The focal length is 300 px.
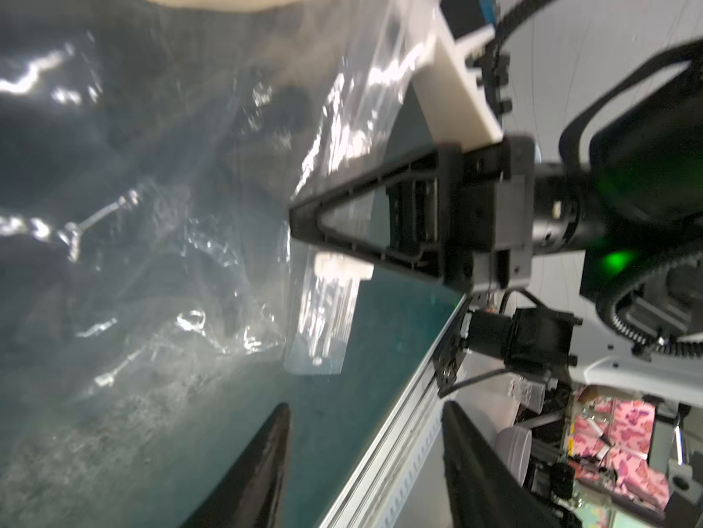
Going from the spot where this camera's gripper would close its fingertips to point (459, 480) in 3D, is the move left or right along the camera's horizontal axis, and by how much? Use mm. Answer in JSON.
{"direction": "right", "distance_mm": 24}

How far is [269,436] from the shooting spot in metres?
0.080

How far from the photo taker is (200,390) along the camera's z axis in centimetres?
17.1

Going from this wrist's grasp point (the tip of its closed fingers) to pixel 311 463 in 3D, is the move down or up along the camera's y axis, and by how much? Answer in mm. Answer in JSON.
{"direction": "down", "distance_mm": 103}

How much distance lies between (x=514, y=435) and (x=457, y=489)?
72.0 cm

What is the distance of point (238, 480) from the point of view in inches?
2.66

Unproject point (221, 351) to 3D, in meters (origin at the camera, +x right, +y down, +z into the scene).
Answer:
(-0.075, 0.047, 0.177)

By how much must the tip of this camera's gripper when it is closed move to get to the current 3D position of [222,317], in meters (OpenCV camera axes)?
(-0.079, -0.020, 0.079)

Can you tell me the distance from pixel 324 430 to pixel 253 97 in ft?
0.780

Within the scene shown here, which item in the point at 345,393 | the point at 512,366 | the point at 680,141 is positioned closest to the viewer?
the point at 680,141

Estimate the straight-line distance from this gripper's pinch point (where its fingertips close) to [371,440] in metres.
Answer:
0.245

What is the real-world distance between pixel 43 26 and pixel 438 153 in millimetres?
161

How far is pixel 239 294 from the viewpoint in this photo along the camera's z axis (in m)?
0.181

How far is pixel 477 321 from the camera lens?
431mm

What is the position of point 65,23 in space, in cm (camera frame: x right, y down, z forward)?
(-10.8, -8.5, 11.6)

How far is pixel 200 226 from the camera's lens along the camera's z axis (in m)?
0.160

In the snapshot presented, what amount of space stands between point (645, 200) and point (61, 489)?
11.08 inches

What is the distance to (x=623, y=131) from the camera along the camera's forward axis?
5.00 inches

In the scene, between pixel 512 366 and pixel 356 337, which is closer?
pixel 356 337

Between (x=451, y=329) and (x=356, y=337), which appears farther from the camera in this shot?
(x=451, y=329)

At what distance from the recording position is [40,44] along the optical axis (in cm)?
11.3

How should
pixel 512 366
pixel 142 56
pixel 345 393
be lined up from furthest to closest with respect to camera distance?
pixel 512 366, pixel 345 393, pixel 142 56

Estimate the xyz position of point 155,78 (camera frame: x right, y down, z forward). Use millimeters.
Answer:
(-89, -79, 138)

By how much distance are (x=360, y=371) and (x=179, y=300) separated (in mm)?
173

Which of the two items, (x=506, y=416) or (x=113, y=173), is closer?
(x=113, y=173)

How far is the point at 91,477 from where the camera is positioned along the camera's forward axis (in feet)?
0.462

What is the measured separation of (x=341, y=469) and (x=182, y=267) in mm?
225
